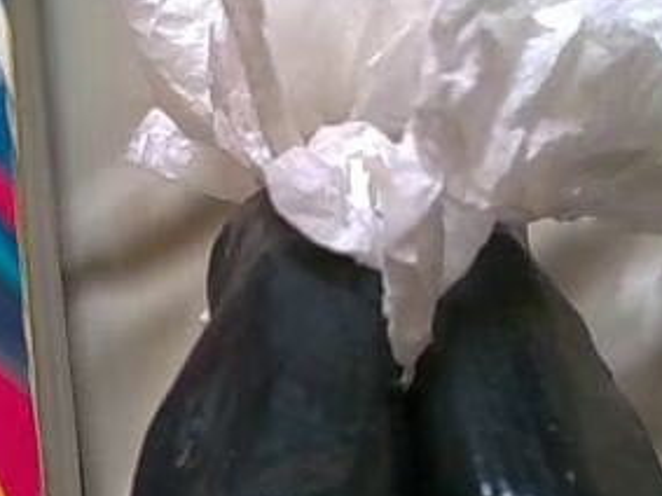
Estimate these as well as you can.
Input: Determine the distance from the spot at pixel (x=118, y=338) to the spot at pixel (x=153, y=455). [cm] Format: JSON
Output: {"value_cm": 6}
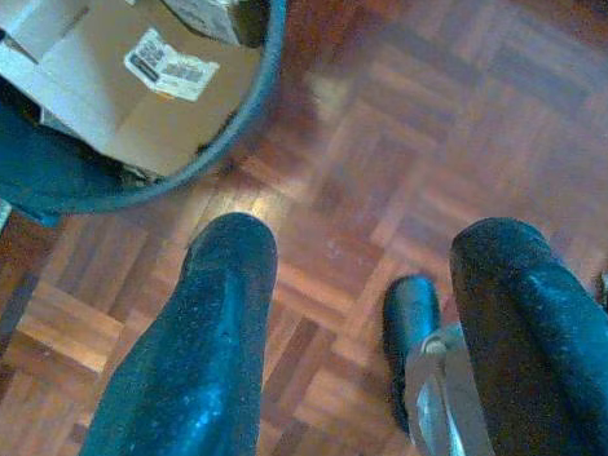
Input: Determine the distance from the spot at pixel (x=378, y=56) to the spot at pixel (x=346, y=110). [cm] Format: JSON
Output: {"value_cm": 8}
